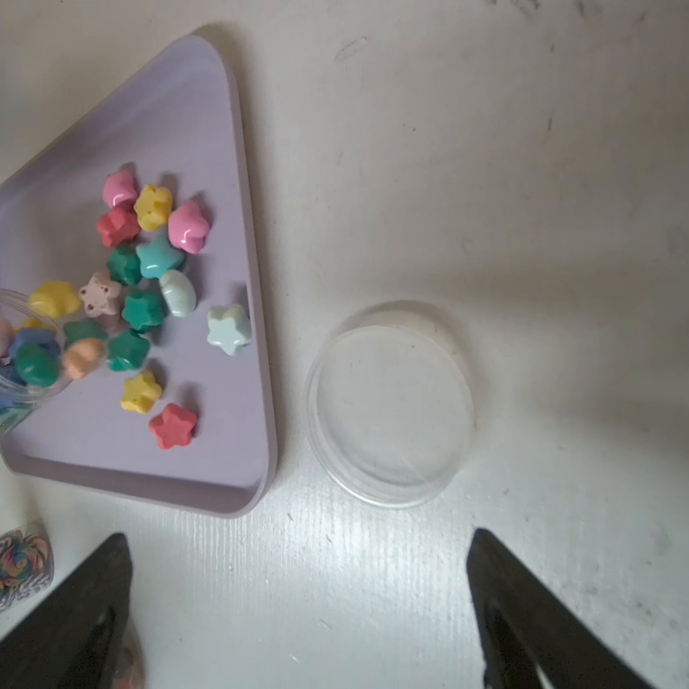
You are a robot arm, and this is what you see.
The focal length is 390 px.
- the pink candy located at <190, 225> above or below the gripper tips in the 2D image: above
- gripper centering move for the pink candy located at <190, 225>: left 0.051 m / up 0.048 m
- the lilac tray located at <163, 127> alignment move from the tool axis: left 0.072 m / up 0.089 m
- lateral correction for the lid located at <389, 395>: right 0.039 m
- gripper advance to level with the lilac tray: 0.178 m
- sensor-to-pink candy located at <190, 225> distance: 0.194 m
